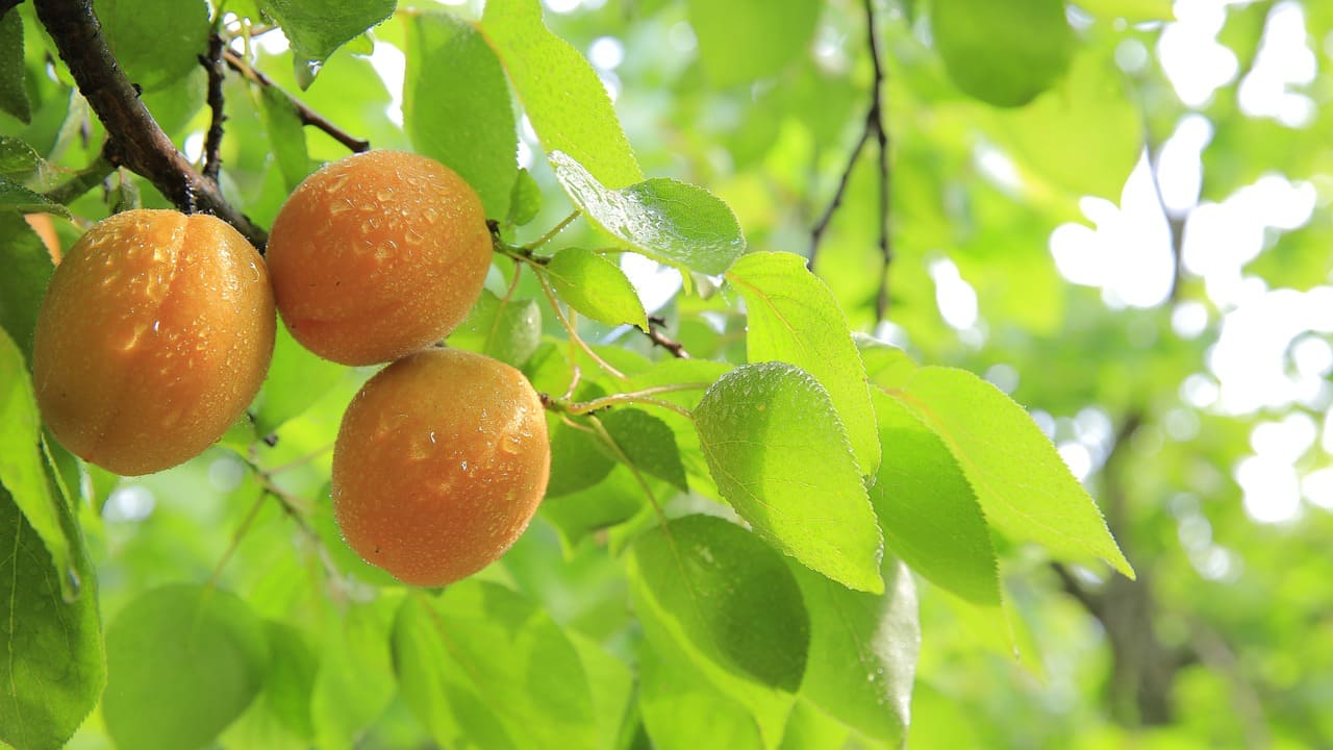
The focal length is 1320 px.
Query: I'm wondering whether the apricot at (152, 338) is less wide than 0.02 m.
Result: No
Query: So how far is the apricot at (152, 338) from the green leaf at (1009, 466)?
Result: 0.172 m
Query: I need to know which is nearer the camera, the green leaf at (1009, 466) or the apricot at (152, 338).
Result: The apricot
